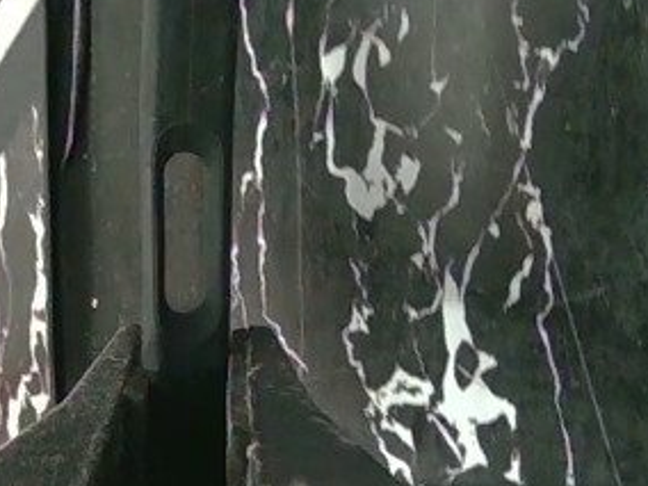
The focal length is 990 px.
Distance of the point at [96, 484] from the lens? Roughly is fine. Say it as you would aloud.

Eighty-five millimetres

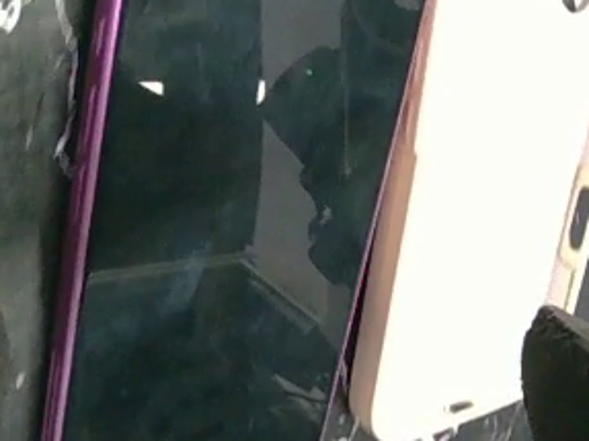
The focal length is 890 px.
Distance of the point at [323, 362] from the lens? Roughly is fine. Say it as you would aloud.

Two hundred seven millimetres

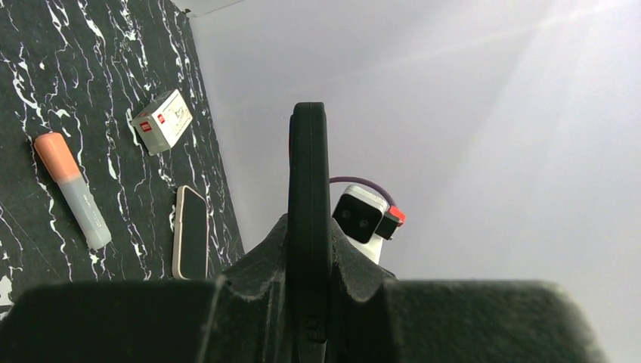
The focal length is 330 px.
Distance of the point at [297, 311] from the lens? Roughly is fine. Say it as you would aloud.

Ninety-five millimetres

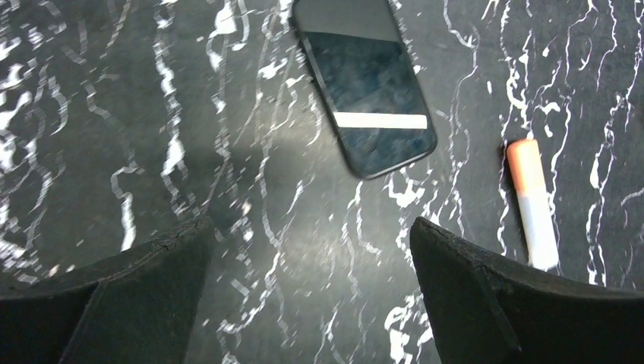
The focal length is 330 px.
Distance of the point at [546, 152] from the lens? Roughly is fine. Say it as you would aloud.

Two hundred eighty-nine millimetres

